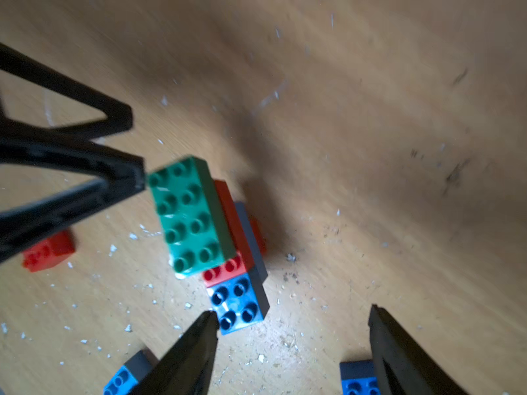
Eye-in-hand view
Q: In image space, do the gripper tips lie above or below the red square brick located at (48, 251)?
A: Below
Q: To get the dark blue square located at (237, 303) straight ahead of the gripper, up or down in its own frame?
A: Down
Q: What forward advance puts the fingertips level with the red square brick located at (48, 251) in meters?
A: 0.107 meters
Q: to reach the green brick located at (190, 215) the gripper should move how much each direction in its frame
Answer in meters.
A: Left 0.056 meters, then up 0.021 meters, then forward 0.048 meters
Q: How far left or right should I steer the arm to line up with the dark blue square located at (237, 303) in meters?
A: Left 0.033 meters
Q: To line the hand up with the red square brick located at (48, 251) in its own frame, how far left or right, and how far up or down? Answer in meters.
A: Left 0.235 meters, then down 0.055 meters
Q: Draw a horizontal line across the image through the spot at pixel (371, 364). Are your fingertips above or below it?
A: Above
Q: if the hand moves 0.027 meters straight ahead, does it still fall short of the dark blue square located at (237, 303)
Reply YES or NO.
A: YES
